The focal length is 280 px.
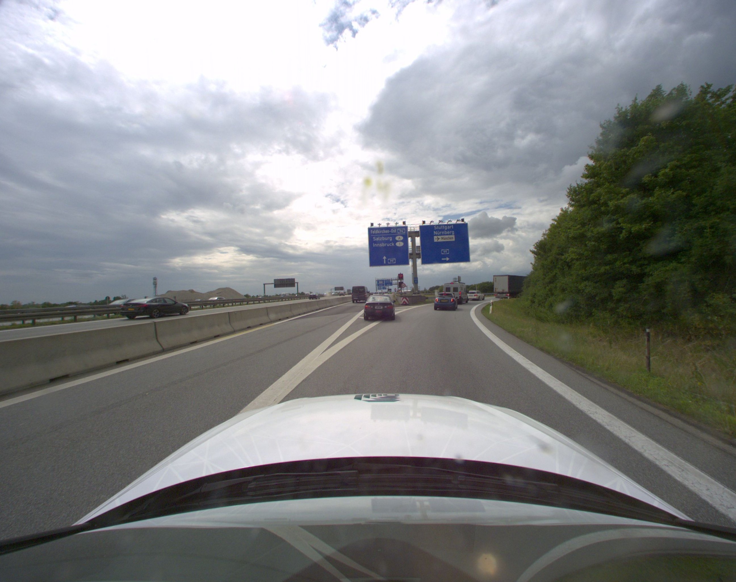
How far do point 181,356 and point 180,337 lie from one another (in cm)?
173

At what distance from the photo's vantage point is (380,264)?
3950cm

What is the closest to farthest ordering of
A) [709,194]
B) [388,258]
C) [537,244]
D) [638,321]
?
1. [709,194]
2. [638,321]
3. [537,244]
4. [388,258]

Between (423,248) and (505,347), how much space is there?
1302 inches

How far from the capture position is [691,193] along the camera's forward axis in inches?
338

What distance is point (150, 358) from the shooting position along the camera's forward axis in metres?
6.77

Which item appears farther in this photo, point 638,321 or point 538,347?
point 638,321

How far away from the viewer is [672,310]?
8647mm

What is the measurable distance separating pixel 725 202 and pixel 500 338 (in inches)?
277

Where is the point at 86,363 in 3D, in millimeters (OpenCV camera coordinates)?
(-5819, 1488, 5586)

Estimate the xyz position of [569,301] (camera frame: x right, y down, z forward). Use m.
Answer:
(9.48, 0.57, 13.31)

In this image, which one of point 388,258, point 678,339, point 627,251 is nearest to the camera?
point 678,339

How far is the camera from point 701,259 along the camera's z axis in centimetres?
791

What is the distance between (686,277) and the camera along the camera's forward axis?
796 centimetres

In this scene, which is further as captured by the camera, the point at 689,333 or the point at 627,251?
the point at 627,251

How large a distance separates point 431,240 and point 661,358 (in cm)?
3379

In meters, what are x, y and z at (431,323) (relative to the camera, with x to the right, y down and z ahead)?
(2.74, 1.59, 12.89)

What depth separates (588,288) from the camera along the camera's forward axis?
11.4 meters

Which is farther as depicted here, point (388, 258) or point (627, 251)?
point (388, 258)

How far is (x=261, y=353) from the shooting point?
23.2 ft

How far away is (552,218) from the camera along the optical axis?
19651mm

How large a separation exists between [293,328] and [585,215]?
43.4 ft

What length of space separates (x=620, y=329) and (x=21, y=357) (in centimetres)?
1532
